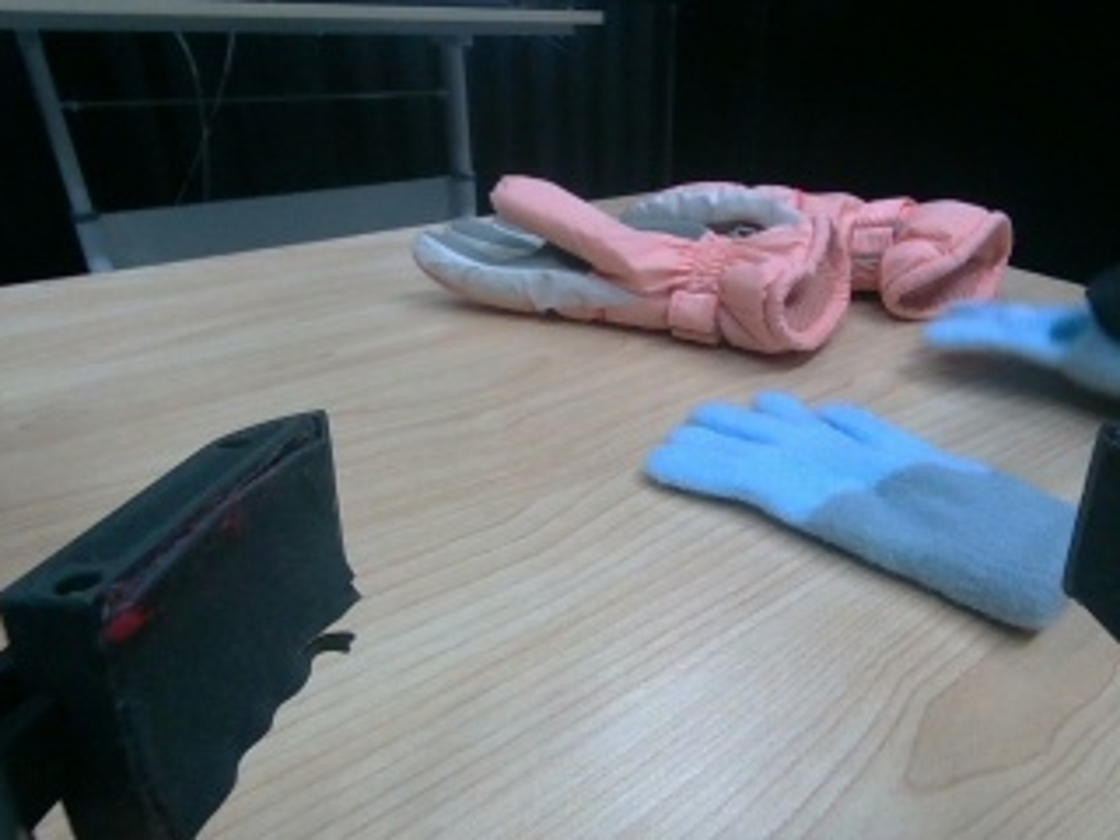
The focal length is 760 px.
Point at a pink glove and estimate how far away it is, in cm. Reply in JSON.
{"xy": [750, 292], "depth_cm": 31.3}
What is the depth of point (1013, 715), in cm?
16.7
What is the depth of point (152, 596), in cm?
6.0
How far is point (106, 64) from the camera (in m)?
1.420
